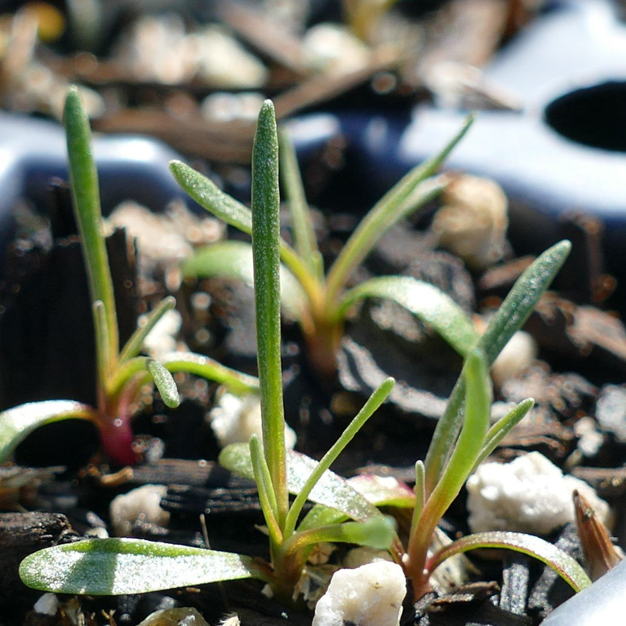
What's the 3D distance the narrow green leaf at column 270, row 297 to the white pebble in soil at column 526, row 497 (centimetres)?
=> About 1.8 centimetres, straight-line.
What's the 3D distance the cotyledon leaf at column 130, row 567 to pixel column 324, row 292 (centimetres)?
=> About 2.5 centimetres, straight-line.
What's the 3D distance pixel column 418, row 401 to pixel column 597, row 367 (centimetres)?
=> About 1.5 centimetres, straight-line.
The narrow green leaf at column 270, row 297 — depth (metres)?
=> The narrow green leaf at column 270, row 297 sits about 0.056 metres away.
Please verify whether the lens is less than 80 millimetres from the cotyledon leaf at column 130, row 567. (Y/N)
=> Y
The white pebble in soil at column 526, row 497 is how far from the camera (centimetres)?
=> Maybe 6.1 centimetres.
